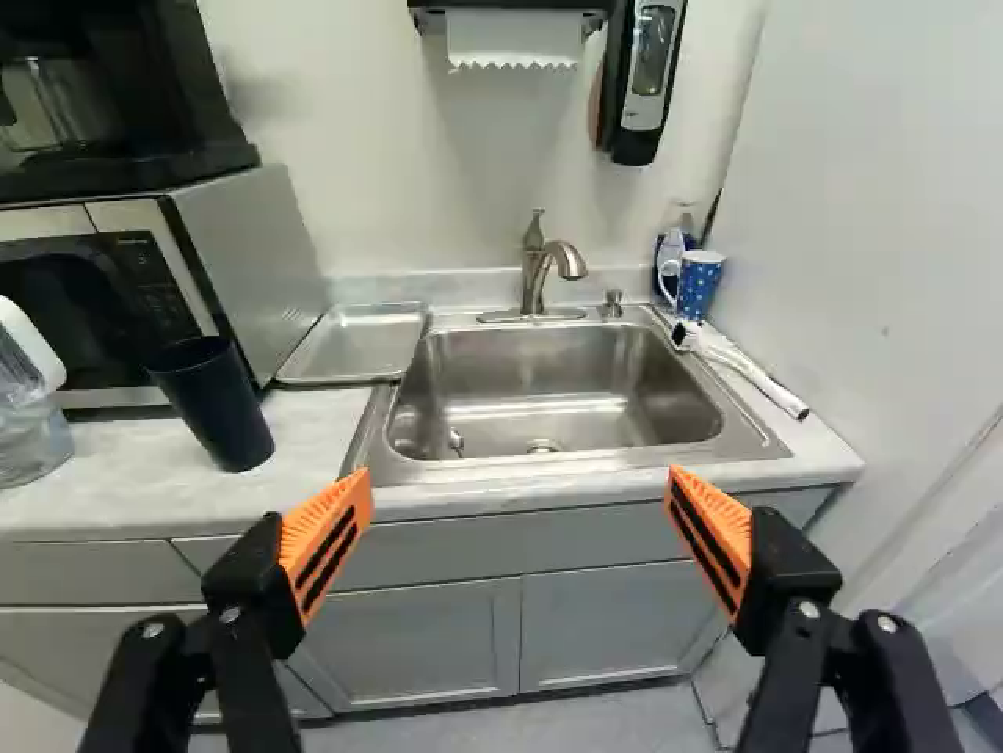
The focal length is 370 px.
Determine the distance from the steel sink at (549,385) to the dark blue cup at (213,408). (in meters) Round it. Approximately 0.66m.
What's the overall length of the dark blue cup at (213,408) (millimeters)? Approximately 184mm.
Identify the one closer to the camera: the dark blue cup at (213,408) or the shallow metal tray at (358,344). The dark blue cup.
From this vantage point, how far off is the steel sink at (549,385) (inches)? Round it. Approximately 37in.
